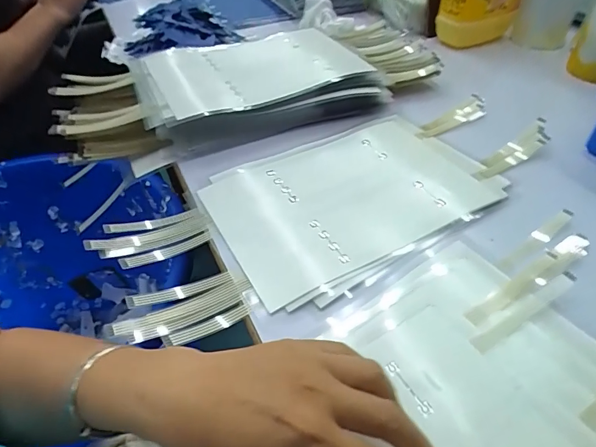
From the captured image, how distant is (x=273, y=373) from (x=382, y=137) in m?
0.329

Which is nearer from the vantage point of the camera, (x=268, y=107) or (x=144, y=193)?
(x=268, y=107)

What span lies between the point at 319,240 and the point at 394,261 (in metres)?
0.069

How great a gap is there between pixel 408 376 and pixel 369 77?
369 millimetres

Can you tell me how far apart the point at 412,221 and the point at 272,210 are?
0.137 metres

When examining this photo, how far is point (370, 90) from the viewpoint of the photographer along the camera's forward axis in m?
0.497

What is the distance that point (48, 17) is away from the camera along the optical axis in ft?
2.514

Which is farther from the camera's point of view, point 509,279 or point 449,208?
point 449,208

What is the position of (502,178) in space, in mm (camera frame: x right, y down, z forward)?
(220, -49, 423)

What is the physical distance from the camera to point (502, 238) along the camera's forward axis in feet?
1.208

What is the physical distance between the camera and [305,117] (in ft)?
1.575

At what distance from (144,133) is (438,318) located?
1.185ft

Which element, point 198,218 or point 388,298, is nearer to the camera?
point 388,298

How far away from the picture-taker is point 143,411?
8.37 inches

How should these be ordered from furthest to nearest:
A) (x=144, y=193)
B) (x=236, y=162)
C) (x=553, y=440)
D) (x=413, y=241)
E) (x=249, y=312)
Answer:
(x=144, y=193) > (x=236, y=162) > (x=413, y=241) > (x=249, y=312) > (x=553, y=440)

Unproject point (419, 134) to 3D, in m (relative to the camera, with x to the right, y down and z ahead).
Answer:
(0.149, -0.109, 0.484)

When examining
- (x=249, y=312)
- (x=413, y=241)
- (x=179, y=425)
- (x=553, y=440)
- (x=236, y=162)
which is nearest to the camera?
(x=179, y=425)

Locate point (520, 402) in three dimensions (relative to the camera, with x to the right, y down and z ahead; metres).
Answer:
(0.147, 0.118, 0.261)

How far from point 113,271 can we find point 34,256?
161mm

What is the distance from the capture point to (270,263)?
35.5cm

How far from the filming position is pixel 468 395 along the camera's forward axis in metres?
0.264

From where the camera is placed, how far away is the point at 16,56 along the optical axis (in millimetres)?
818

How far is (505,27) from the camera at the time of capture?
686mm
